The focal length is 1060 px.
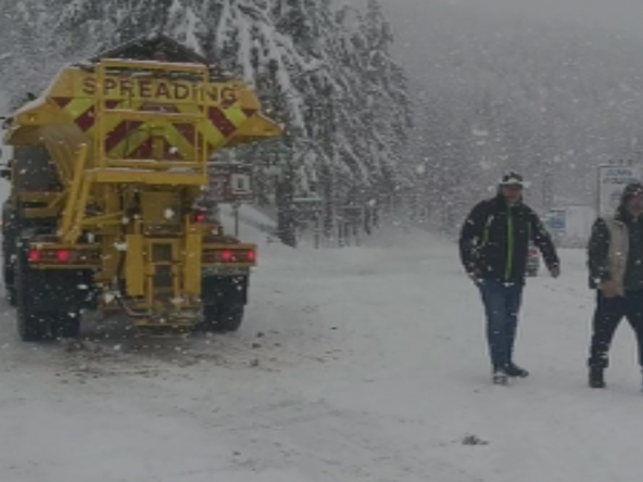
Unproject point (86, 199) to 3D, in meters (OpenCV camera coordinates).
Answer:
(-2.19, -0.39, 10.01)

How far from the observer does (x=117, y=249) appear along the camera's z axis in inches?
393

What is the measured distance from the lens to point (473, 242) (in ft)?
28.8

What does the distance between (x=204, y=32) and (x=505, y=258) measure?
593 inches

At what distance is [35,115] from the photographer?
33.5 ft

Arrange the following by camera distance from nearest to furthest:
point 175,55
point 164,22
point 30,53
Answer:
1. point 175,55
2. point 164,22
3. point 30,53

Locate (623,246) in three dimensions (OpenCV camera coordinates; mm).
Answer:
(2345, 46, 8186)

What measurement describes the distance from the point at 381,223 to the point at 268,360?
205ft

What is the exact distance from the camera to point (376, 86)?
52.9m

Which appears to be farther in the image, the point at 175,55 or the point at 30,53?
the point at 30,53

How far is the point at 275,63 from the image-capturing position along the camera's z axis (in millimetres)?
22810

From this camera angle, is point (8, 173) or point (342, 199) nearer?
point (8, 173)

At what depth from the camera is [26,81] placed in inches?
2010

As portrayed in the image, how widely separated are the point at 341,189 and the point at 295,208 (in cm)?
1761

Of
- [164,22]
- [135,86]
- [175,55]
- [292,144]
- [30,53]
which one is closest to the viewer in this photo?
[135,86]

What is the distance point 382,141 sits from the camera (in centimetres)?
5221

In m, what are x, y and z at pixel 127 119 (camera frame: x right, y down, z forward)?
(-1.78, -1.12, 9.87)

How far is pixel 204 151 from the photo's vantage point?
10120 mm

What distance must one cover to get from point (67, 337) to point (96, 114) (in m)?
2.41

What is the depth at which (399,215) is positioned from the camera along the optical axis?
75.8m

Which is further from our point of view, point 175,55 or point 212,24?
point 212,24

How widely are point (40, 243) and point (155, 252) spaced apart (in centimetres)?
122

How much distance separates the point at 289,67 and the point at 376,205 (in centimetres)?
3962
